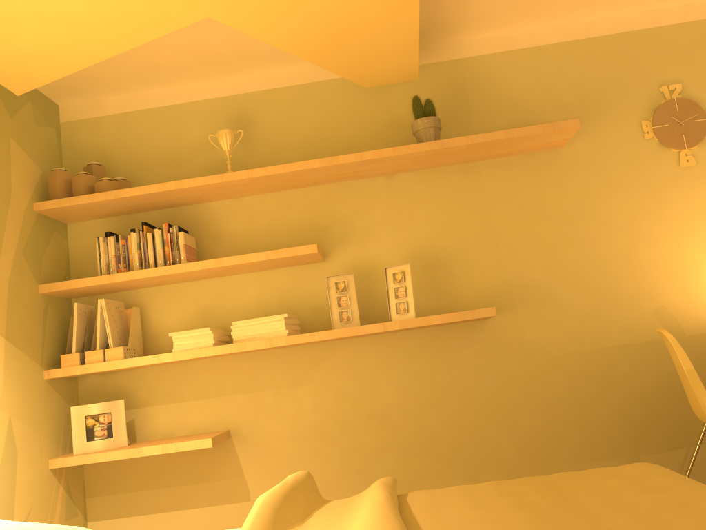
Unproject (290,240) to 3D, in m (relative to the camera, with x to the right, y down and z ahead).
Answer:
(-0.32, -0.13, 3.13)

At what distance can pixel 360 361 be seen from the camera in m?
3.02

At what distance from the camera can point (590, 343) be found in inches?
116

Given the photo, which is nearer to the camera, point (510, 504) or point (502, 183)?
point (510, 504)

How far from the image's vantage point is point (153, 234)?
2954 millimetres

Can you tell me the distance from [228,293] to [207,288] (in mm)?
112

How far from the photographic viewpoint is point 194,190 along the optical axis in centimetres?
296

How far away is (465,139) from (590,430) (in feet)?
4.90

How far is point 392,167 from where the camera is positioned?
3.03 meters

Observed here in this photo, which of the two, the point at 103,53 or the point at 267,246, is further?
the point at 267,246

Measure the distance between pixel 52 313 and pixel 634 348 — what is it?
9.24ft

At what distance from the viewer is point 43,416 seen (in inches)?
109

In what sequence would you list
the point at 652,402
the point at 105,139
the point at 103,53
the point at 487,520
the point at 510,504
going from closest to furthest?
the point at 487,520
the point at 510,504
the point at 103,53
the point at 652,402
the point at 105,139

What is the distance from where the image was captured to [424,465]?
2.93 metres

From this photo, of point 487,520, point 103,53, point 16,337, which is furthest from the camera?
point 16,337

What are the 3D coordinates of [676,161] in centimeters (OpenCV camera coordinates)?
(162, -51, 305)

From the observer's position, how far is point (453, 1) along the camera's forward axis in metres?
2.84

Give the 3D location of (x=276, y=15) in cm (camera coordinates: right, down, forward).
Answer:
(-29, -95, 233)

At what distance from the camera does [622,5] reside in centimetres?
310

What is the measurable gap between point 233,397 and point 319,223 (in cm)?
97

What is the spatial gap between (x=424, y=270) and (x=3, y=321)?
1905 mm

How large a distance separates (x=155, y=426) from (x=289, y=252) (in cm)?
112

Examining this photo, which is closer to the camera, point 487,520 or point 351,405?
point 487,520
